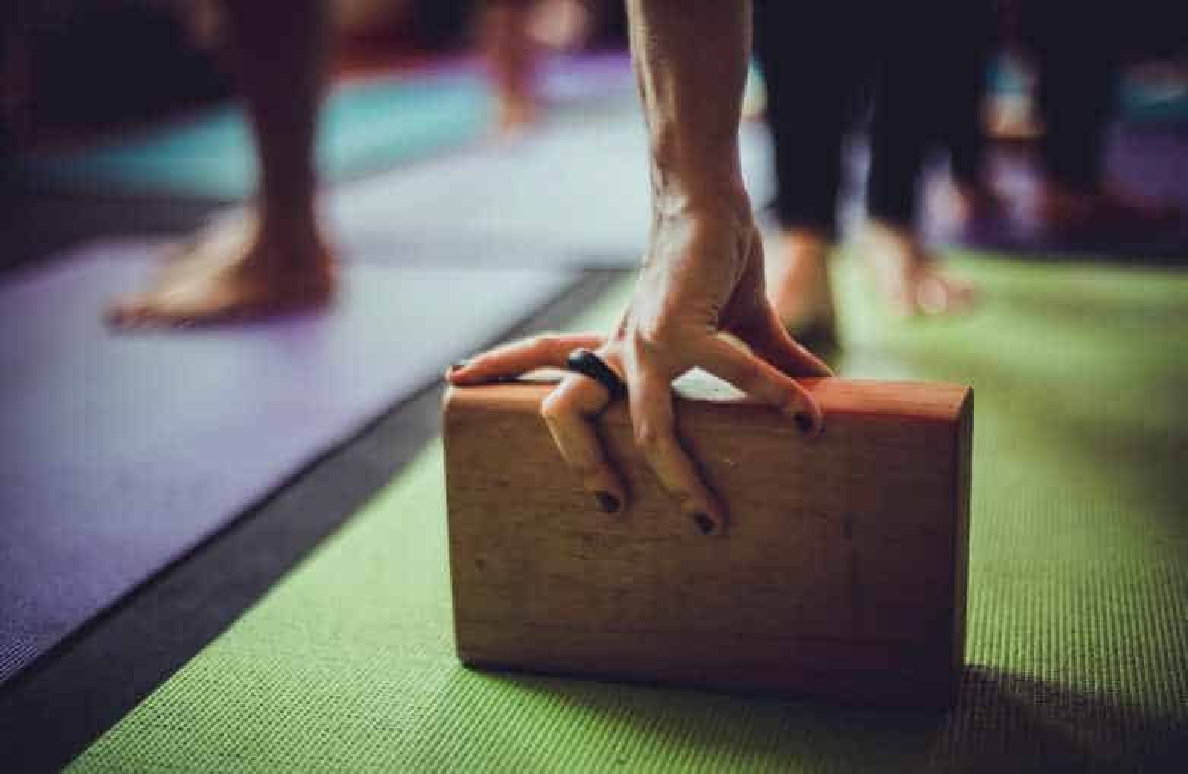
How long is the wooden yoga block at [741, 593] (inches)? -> 8.7 in
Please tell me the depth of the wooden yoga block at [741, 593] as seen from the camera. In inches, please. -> 32.2 in
